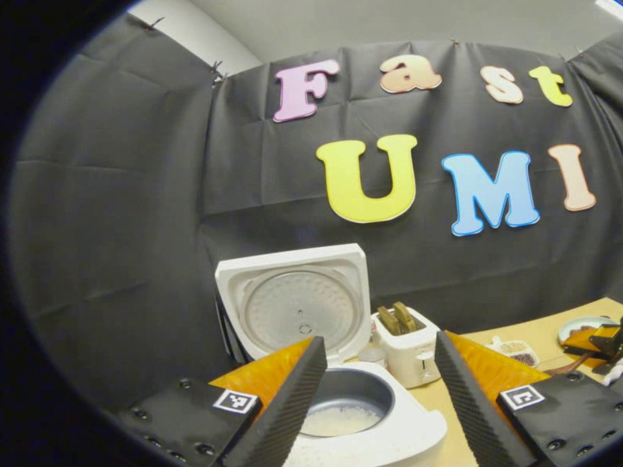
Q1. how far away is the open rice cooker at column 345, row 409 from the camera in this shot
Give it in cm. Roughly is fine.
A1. Roughly 43 cm from the viewpoint.

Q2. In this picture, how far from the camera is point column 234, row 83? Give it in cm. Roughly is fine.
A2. 102 cm.

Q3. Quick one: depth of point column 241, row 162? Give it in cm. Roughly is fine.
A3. 97 cm or so.

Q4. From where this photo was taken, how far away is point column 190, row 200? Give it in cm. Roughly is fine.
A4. Its depth is about 92 cm.

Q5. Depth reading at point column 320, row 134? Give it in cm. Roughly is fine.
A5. It's roughly 88 cm from the lens.

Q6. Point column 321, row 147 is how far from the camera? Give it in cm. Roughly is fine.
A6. Looks like 88 cm.

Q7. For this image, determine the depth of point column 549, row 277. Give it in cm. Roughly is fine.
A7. About 61 cm from the camera.

